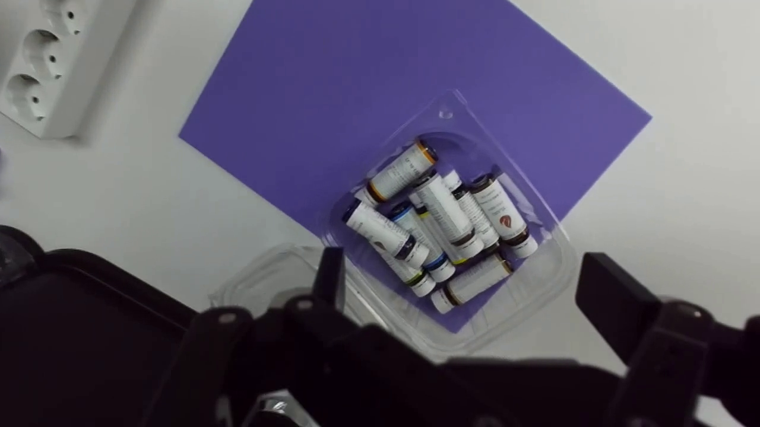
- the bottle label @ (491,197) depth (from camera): 37 cm
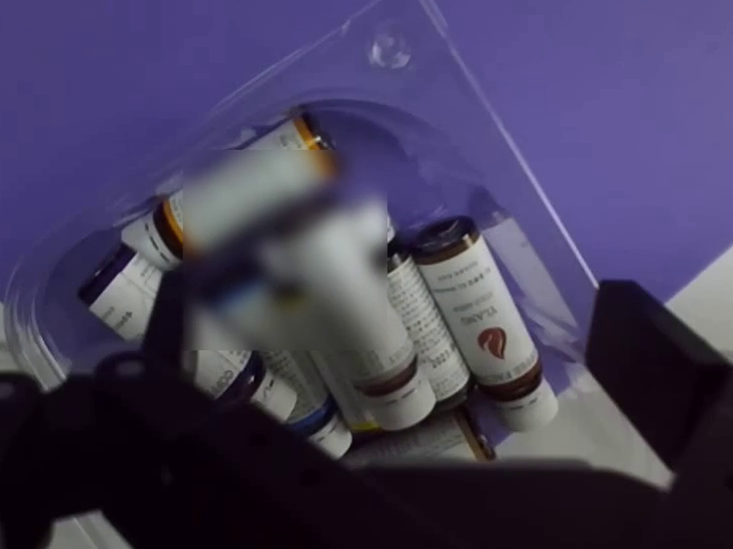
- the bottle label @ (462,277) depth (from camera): 25 cm
